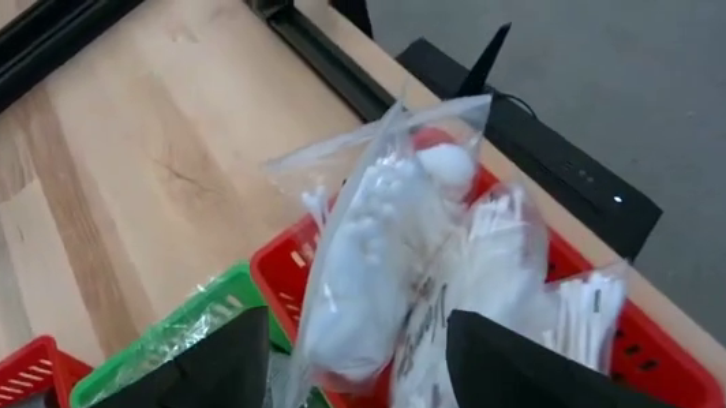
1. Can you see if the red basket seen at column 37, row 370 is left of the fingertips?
yes
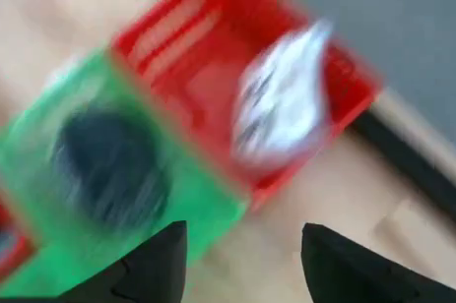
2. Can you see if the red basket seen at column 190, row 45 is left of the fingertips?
yes
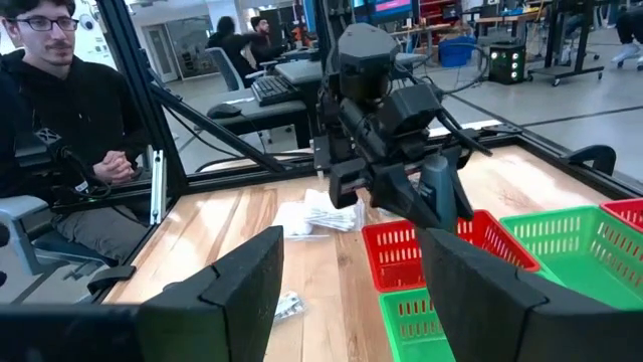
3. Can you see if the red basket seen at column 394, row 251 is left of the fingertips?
no
